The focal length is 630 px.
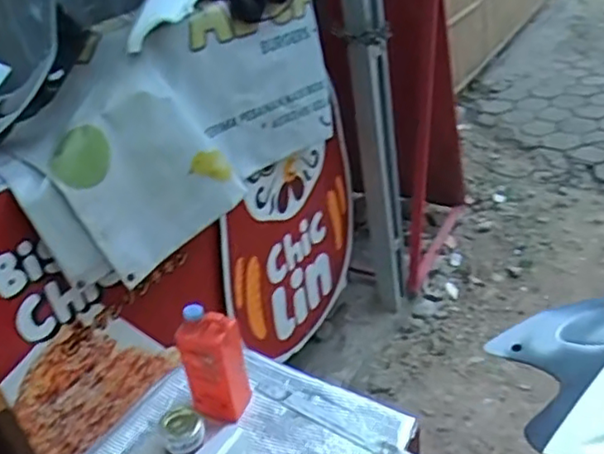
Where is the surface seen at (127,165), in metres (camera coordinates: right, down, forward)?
(-0.332, -0.117, 1.205)

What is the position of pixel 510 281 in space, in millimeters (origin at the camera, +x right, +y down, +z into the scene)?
(788, 204, 2390)

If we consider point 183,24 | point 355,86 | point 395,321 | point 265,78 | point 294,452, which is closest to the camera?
point 294,452

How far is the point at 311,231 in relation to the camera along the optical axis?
1.91 meters

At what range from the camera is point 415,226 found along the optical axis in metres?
2.64

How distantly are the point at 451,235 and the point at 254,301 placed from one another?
1.17m

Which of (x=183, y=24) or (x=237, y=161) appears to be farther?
(x=237, y=161)

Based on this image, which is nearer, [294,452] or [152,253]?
[294,452]

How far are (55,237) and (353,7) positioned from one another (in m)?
0.97

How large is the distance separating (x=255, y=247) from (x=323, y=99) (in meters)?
0.43

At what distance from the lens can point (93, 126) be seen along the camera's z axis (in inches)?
44.72

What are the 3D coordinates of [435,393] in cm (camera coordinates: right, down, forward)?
(42.6, 52.9, 202.0)

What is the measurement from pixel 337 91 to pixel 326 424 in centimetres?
103.7

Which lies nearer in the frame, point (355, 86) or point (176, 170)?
point (176, 170)

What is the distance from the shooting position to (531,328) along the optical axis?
1.09 meters

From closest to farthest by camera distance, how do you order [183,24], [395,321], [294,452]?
[294,452]
[183,24]
[395,321]

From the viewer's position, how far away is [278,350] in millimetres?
1847

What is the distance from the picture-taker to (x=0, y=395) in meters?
1.14

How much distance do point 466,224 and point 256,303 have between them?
1.27m

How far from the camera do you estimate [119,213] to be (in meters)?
1.20

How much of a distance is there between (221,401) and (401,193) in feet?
5.47

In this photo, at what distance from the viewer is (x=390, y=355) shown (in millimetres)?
2143

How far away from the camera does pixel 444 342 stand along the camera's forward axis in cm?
221.6
